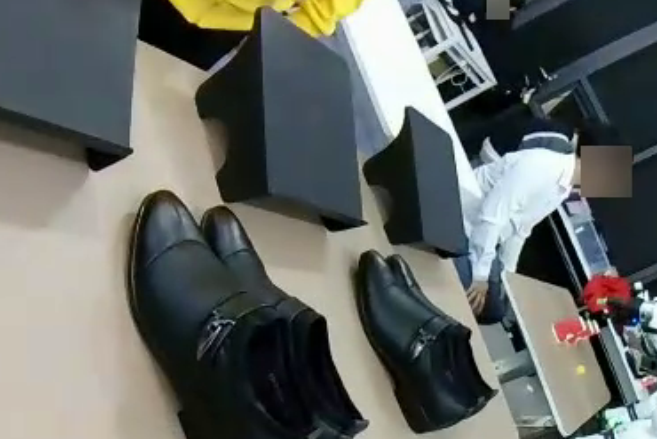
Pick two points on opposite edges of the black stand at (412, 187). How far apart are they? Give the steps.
Actual size ≈ 21.5 cm
Edge pixels: (403, 126), (422, 247)
Apparent size = √((422 - 403)² + (247 - 126)²) = 122 px
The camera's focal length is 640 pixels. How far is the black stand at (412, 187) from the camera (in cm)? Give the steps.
Distance = focal length × actual size / apparent size = 640 × 21.5 / 122 = 112.8 cm
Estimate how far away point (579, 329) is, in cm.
261.1
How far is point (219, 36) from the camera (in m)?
0.952
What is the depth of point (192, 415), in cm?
49.9
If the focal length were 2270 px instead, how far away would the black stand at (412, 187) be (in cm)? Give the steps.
Distance = focal length × actual size / apparent size = 2270 × 21.5 / 122 = 400.0 cm
